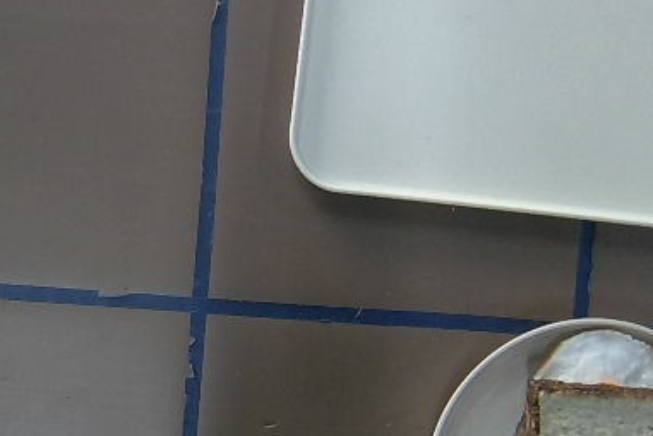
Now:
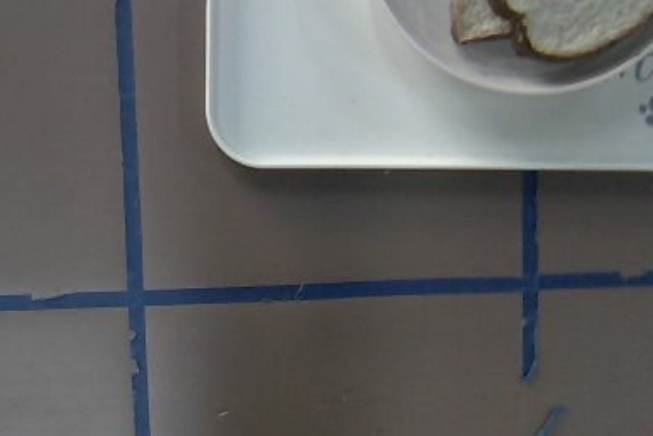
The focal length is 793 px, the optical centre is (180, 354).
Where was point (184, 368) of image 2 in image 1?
[237, 377]
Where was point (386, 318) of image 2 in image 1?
[438, 350]
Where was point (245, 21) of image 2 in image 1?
[333, 53]
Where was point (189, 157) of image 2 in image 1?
[264, 175]
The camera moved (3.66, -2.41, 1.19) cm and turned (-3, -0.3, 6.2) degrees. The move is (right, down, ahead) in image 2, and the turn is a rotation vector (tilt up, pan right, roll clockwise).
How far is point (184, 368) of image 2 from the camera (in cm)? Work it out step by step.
Match in image 1: (237, 377)
Lens distortion: small
With the camera's turn undone = (237, 377) rotated by (3, 0.3, -6.2) degrees = (241, 329)
Parallax in x = 241 - 184 = 57 px
Pixels from centre = 241 - 180 = 61 px
Depth = (focal length · move right - pixels from centre · move ahead) / parallax = (793 · 3.66 - 61 · 1.19) / 57 = (2902.38 - 72.59) / 57 = 2829.79 / 57 = 49.6 cm
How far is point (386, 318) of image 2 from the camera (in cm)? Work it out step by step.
Match in image 1: (438, 350)
Lens distortion: small
With the camera's turn undone = (438, 350) rotated by (3, 0.3, -6.2) degrees = (439, 280)
Parallax in x = 439 - 386 = 53 px
Pixels from centre = 439 - 180 = 259 px
Depth = (focal length · move right - pixels from centre · move ahead) / parallax = (793 · 3.66 - 259 · 1.19) / 53 = (2902.38 - 308.21) / 53 = 2594.17 / 53 = 48.9 cm
